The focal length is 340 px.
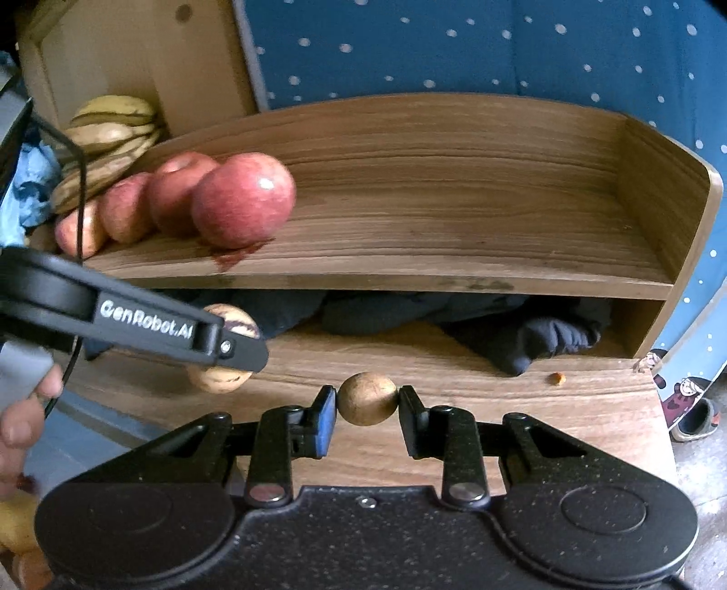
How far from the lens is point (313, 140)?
22.6 centimetres

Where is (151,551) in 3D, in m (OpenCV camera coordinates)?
(-0.033, 0.036, 0.034)

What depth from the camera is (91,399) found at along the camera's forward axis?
0.716 ft

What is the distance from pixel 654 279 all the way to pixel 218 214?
0.828ft

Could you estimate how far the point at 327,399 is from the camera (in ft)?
0.40

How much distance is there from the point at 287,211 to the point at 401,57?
133 mm

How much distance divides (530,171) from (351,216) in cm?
13.4

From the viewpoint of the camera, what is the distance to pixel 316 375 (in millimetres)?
214

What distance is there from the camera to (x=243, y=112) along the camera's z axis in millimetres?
227

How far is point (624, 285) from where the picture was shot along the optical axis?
14.3cm

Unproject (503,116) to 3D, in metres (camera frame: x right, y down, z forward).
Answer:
(0.091, -0.133, 0.189)

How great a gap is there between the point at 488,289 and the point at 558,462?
0.380 feet

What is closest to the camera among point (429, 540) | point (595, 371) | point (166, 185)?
point (429, 540)

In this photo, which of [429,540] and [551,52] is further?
[551,52]

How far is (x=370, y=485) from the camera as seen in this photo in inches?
6.31

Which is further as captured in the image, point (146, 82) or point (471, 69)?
point (146, 82)

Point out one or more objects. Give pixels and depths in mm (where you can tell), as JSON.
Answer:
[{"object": "wooden shelf", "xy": [455, 227], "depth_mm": 191}, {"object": "raised side wall", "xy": [659, 195]}, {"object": "blue dotted fabric", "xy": [455, 46], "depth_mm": 170}, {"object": "smaller brown round fruit", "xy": [368, 398], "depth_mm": 133}]

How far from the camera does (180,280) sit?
0.676 feet
